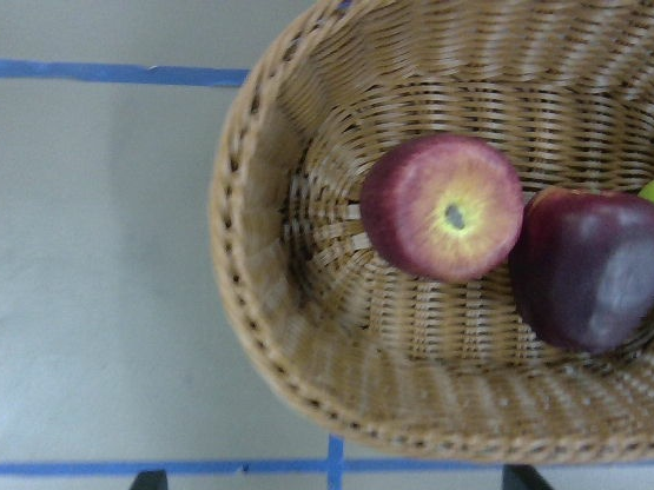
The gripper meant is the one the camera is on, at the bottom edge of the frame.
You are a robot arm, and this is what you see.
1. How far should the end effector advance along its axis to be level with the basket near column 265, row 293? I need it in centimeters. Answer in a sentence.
The remaining forward travel before the fingers are even with the basket near column 265, row 293 is 11.8 cm.
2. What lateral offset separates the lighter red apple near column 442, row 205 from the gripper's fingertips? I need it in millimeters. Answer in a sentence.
Centering the tool tip on the lighter red apple near column 442, row 205 calls for a sideways translation of 57 mm right.
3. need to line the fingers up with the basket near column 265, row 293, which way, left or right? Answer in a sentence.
Aligning the TCP with the basket near column 265, row 293 requires a shift to the left.
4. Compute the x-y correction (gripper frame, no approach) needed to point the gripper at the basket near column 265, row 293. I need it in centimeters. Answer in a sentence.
The sideways and vertical offset from the gripper's axis to the basket near column 265, row 293 is 2.6 cm left and 4.1 cm up.
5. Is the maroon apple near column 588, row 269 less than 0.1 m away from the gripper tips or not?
No.
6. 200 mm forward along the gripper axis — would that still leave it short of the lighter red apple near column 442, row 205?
No.
